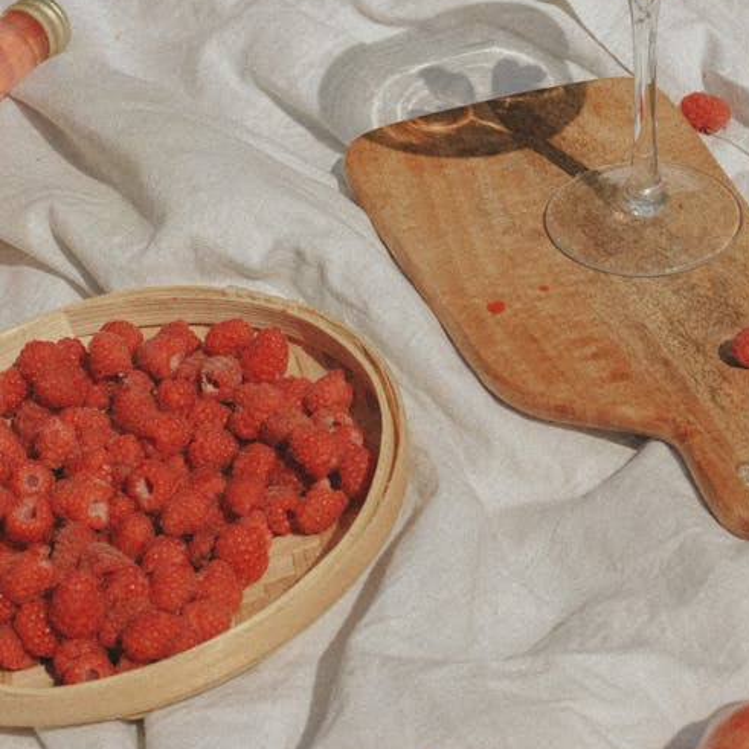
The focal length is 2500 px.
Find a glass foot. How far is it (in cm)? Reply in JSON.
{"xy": [644, 223], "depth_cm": 84.0}
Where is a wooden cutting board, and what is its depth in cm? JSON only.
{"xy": [588, 311], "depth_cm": 80.4}
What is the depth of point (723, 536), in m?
0.731
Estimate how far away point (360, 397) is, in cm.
76.5
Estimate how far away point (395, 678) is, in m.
0.690
